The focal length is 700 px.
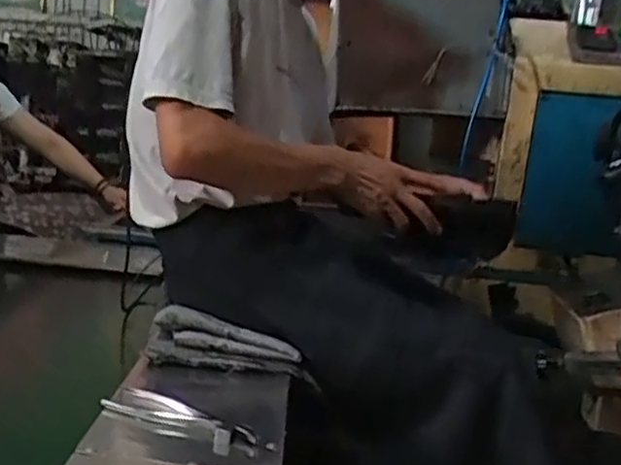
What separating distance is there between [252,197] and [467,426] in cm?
46.9

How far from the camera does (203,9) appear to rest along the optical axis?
2.944 feet

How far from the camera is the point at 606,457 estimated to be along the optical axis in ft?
3.54

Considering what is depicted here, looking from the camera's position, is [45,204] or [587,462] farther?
[45,204]

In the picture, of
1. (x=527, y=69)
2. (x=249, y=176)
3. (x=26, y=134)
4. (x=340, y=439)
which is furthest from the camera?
(x=26, y=134)

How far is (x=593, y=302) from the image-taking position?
128.0 cm

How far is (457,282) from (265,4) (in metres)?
0.99

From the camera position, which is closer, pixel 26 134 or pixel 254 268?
pixel 254 268

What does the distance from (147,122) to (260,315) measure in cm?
32.7

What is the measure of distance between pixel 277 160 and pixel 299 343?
0.898 feet

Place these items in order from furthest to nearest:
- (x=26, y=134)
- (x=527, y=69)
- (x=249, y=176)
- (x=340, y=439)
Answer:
(x=26, y=134), (x=527, y=69), (x=340, y=439), (x=249, y=176)

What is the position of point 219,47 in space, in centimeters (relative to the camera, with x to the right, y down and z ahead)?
(-12.3, -24.8, 93.1)

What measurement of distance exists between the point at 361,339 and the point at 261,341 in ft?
0.47

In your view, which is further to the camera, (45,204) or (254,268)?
(45,204)

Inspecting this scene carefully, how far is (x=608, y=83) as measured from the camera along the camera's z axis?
73.43 inches

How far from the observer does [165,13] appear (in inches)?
37.13

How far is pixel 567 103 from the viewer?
1.76 m

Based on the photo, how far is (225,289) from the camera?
101.6 centimetres

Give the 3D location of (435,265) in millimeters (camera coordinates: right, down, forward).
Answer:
(300, 81, 1714)

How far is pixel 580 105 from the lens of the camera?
1.76 meters

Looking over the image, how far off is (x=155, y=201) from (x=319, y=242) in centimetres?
28.4

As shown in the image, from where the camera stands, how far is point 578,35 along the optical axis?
2.09 meters

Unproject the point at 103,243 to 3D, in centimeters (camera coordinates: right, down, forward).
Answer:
(-52.3, 2.7, 171.9)
